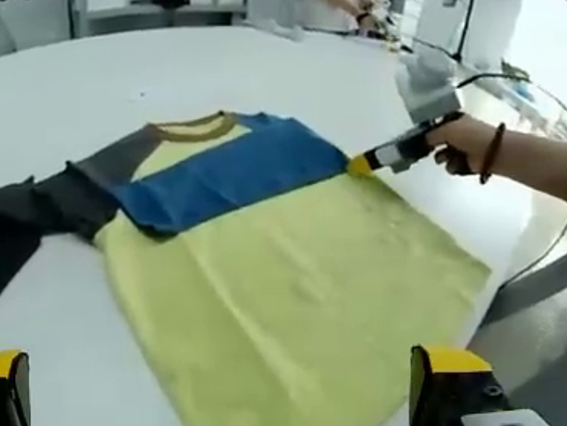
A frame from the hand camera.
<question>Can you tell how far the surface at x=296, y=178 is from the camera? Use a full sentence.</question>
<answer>The surface at x=296, y=178 lies at roughly 39.9 centimetres from the camera.</answer>
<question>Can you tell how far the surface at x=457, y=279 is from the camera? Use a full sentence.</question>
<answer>The surface at x=457, y=279 lies at roughly 33.6 centimetres from the camera.</answer>
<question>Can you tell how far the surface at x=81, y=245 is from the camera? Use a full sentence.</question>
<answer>The surface at x=81, y=245 lies at roughly 25.2 centimetres from the camera.</answer>
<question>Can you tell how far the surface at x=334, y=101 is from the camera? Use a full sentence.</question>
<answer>The surface at x=334, y=101 lies at roughly 65.9 centimetres from the camera.</answer>
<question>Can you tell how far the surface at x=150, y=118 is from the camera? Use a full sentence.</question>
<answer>The surface at x=150, y=118 lies at roughly 44.7 centimetres from the camera.</answer>
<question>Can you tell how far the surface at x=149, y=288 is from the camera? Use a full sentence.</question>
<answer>The surface at x=149, y=288 lies at roughly 24.2 centimetres from the camera.</answer>
